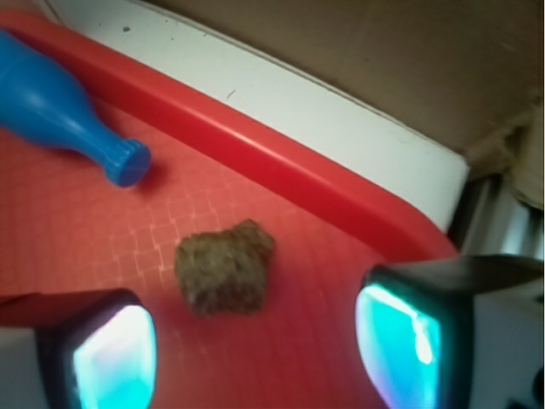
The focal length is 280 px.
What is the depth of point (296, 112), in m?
0.128
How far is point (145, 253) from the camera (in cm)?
10.7
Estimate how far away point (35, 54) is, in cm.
9.5
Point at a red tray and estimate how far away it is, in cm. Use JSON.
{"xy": [77, 232], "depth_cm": 10.7}
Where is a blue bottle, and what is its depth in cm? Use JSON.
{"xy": [46, 106], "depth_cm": 9.1}
